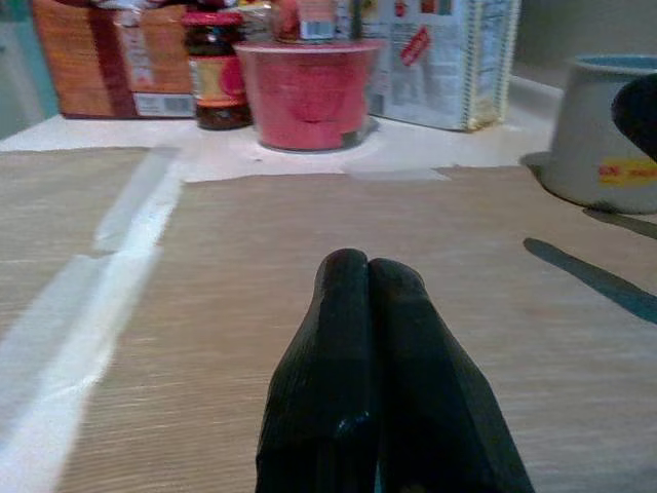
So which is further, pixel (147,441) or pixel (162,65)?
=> pixel (162,65)
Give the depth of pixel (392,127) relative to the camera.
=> approximately 43.7cm
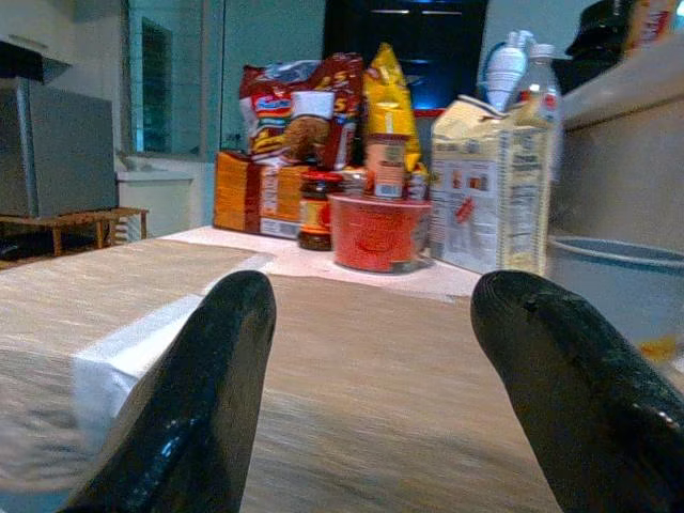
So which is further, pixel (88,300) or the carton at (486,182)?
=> the carton at (486,182)
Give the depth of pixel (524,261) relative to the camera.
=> approximately 52.5cm
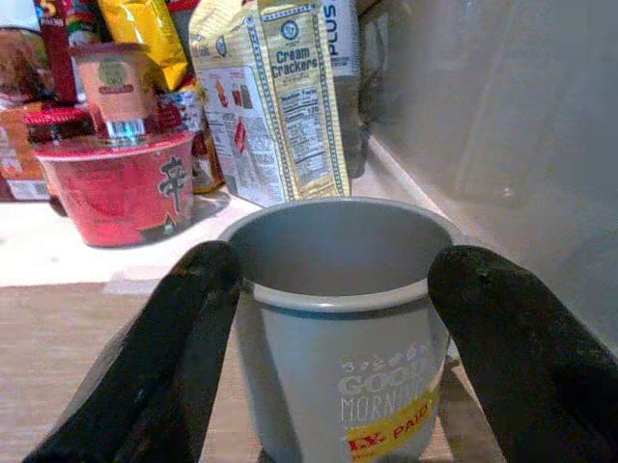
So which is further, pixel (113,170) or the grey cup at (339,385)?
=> pixel (113,170)
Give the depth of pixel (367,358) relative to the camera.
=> approximately 10.2cm
